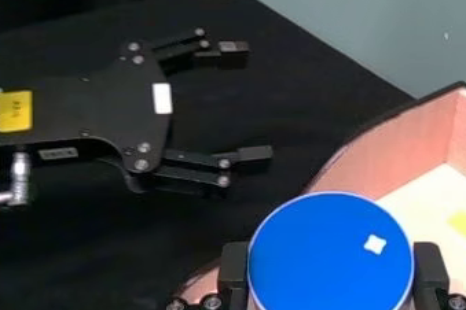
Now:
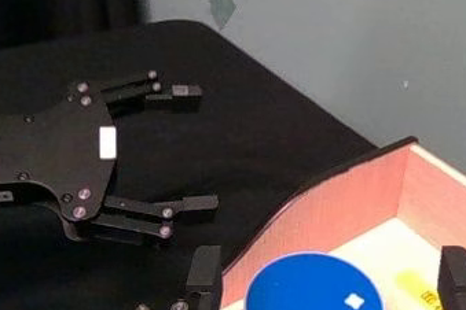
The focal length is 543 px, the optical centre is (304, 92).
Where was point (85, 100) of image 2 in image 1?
[138, 59]
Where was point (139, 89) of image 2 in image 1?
[188, 47]
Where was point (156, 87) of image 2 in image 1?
[203, 44]
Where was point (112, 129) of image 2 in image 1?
[165, 86]
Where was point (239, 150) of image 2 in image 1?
[282, 108]
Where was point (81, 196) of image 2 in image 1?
[142, 150]
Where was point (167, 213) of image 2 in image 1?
[224, 163]
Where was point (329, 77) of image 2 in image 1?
[366, 33]
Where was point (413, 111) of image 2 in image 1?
[454, 62]
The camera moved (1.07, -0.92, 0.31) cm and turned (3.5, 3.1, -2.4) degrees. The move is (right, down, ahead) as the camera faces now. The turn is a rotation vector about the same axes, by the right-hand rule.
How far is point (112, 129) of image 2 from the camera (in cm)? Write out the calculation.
In image 1: (165, 86)
Lens distortion: small
Corrected for the turn = (165, 86) rotated by (-3.5, -3.1, 2.4) degrees = (133, 113)
Disparity in x = 133 - 112 = 21 px
Pixels from centre = 133 - 304 = -171 px
Depth = (focal length * move right - pixels from centre * move ahead) / disparity = (543 * 1.07 - (-171) * 0.31) / 21 = (581.01 - (-53.01)) / 21 = 634.02 / 21 = 30.2 cm
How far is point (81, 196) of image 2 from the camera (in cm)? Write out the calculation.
In image 1: (142, 150)
Lens distortion: small
Corrected for the turn = (142, 150) rotated by (-3.5, -3.1, 2.4) degrees = (105, 178)
Disparity in x = 105 - 81 = 24 px
Pixels from centre = 105 - 304 = -199 px
Depth = (focal length * move right - pixels from centre * move ahead) / disparity = (543 * 1.07 - (-199) * 0.31) / 24 = (581.01 - (-61.69)) / 24 = 642.7 / 24 = 26.8 cm
